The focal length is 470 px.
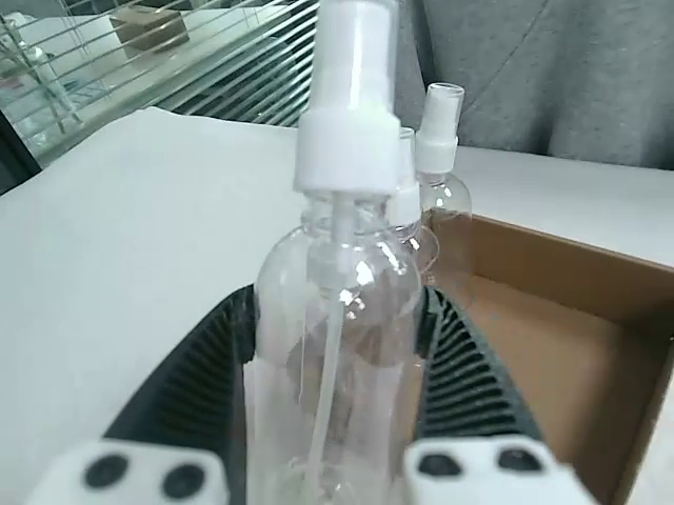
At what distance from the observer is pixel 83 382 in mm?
360

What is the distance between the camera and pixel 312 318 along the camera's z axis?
0.12 metres

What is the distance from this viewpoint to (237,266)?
0.44 metres

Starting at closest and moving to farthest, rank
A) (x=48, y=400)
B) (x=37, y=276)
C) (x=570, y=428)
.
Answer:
(x=570, y=428) < (x=48, y=400) < (x=37, y=276)

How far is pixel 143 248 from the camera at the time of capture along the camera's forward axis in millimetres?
502

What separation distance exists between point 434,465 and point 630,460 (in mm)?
217

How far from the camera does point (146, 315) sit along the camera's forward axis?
411 mm

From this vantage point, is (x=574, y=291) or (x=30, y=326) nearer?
(x=574, y=291)

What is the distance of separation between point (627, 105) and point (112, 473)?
1.491 ft

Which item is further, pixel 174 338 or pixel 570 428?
pixel 174 338

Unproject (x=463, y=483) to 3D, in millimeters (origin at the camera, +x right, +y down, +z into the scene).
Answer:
(17, 35, 72)

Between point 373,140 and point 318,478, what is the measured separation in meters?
0.10

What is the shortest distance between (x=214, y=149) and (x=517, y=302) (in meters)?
0.51

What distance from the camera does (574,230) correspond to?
396 millimetres

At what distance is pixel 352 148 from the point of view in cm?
11.0

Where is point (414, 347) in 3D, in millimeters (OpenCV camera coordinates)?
(18, 26, 132)

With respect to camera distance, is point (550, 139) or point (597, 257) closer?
point (597, 257)

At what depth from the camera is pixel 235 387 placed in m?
0.10

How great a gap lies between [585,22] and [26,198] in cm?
70.7

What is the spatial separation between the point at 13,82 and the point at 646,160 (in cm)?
77.3

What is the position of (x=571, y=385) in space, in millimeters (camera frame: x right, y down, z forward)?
(131, 78, 281)

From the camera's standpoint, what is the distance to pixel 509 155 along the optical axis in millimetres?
513

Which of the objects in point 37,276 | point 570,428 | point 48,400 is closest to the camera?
point 570,428
